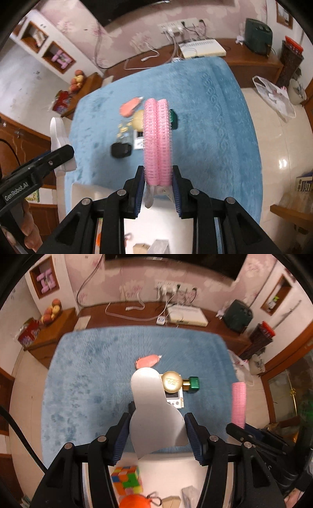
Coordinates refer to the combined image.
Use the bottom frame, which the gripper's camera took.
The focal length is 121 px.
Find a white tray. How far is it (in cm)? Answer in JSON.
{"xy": [166, 472], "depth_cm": 23.7}
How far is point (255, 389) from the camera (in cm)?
116.2
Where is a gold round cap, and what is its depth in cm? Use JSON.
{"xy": [171, 382], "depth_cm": 28.1}
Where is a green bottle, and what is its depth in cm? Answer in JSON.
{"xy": [192, 384], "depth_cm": 29.2}
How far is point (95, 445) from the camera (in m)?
0.065
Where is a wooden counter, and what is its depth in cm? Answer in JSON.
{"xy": [112, 322], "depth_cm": 78.3}
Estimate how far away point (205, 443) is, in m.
0.069
